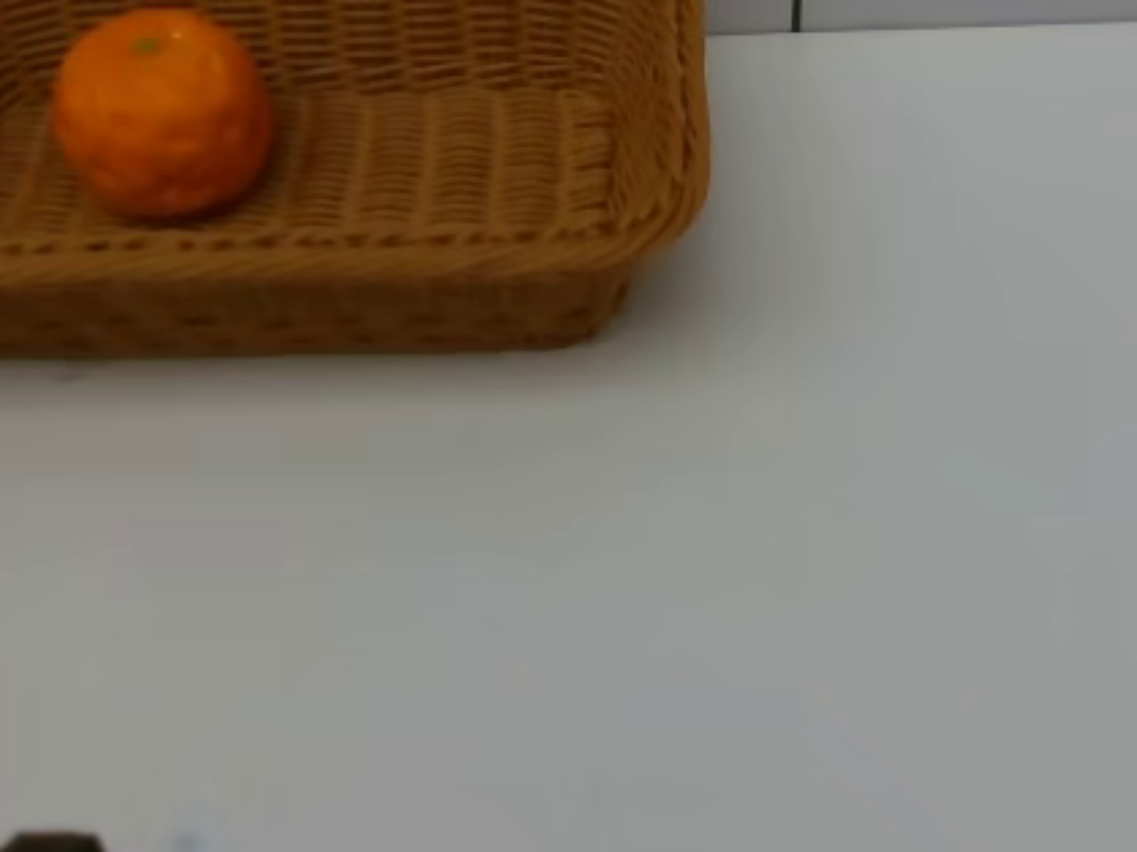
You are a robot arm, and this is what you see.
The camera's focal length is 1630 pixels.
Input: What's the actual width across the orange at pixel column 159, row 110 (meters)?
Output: About 0.073 m.
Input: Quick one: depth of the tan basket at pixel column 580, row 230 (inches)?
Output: 19.2 in or so.
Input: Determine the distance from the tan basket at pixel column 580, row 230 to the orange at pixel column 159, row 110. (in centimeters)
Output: Around 16.7 cm, point to point.
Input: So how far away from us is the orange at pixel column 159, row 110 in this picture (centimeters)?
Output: Approximately 55.7 cm.
